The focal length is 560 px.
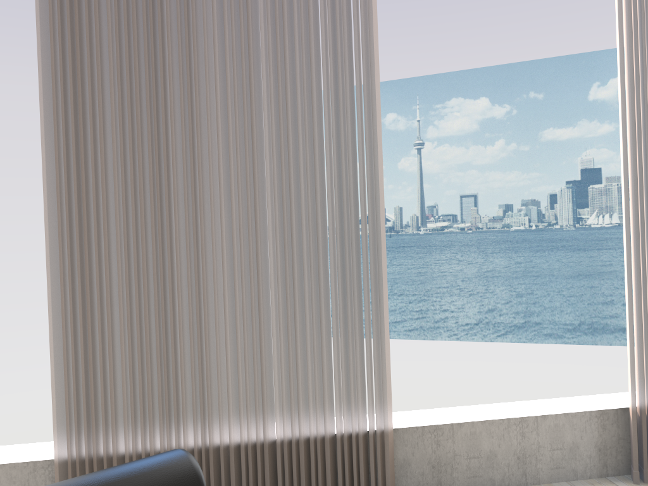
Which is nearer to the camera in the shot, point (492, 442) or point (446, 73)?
point (492, 442)

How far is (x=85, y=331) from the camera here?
181 cm

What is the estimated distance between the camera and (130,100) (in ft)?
5.97

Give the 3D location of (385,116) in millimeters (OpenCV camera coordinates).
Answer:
(3476, -7223, 31948)

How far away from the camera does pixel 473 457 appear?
2.08 meters

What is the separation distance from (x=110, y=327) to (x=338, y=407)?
0.80 meters

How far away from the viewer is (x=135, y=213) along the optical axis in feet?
6.00

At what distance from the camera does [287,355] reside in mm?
1928

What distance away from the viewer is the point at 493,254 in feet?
98.2

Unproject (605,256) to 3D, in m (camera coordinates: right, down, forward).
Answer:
(14.01, 0.68, 27.96)

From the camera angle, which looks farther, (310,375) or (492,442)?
(492,442)

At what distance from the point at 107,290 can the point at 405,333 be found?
30.8 metres

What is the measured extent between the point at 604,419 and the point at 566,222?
2878cm

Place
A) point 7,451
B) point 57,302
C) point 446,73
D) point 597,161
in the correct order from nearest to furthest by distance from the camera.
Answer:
point 57,302, point 7,451, point 597,161, point 446,73

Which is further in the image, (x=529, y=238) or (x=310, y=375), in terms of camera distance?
(x=529, y=238)

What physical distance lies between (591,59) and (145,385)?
3116cm

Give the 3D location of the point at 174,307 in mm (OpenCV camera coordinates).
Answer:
(-494, 212, 1853)

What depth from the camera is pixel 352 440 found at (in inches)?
76.1

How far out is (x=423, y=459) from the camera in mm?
2052

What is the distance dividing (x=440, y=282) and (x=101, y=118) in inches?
1187

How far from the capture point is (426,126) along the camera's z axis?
102 feet

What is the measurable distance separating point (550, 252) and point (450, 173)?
261 inches

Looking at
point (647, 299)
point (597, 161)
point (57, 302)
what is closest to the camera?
point (57, 302)
